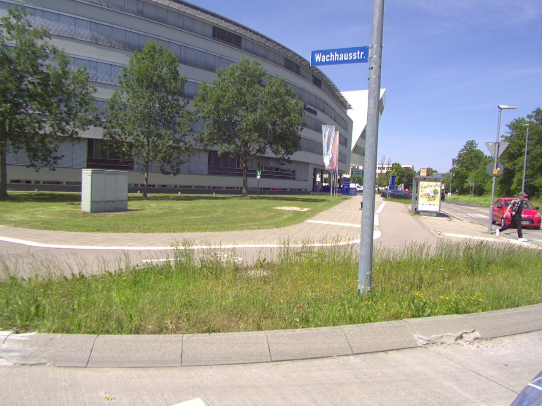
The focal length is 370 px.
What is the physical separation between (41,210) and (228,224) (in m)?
8.04

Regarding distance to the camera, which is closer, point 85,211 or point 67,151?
point 85,211

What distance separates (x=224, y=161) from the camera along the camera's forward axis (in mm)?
41830

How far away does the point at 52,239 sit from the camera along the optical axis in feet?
27.9

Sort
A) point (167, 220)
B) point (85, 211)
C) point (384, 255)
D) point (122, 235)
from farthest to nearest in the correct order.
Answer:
point (85, 211) > point (167, 220) > point (122, 235) > point (384, 255)

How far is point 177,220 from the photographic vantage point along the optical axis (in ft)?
41.6

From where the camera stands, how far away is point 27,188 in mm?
29831

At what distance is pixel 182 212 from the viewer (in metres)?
15.2

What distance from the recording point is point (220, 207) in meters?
17.8

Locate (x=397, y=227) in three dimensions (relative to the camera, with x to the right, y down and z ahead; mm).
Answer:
(4753, 893, 14504)

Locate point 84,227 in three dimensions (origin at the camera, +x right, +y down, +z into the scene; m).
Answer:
(-5.38, 0.69, 10.31)

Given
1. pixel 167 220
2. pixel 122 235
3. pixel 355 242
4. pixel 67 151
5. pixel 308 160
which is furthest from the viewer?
pixel 308 160

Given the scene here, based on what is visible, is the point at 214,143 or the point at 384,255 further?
the point at 214,143

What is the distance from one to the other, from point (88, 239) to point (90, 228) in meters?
1.59

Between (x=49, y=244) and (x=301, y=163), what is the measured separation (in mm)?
48278

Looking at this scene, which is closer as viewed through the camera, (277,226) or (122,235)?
(122,235)

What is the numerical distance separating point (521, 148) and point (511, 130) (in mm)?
5366

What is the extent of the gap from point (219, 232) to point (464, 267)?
6202mm

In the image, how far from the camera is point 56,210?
1441 cm

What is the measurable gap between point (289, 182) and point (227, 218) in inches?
1532

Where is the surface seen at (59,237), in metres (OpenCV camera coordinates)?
(-5.27, 0.83, 8.86)

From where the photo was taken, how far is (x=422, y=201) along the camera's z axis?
924 inches

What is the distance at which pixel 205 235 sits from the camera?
9.96 m
